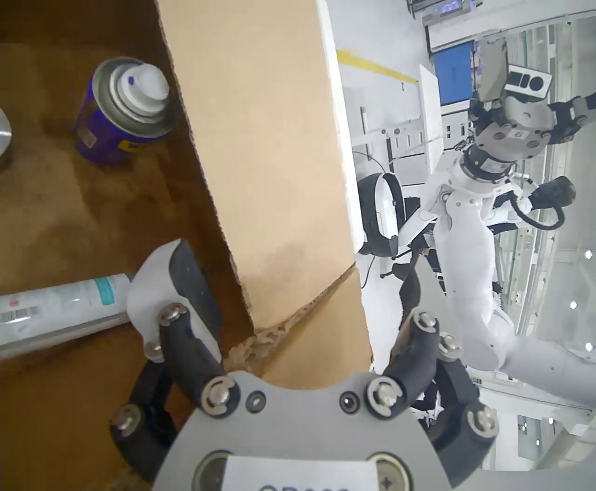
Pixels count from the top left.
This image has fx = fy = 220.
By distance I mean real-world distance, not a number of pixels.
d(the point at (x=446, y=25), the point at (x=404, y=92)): 3.72 m.
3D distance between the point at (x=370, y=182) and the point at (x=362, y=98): 1.01 m.
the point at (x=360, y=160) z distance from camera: 2.08 m.
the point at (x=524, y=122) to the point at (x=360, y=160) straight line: 2.00 m.
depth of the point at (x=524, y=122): 0.22 m.
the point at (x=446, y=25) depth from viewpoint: 4.68 m.
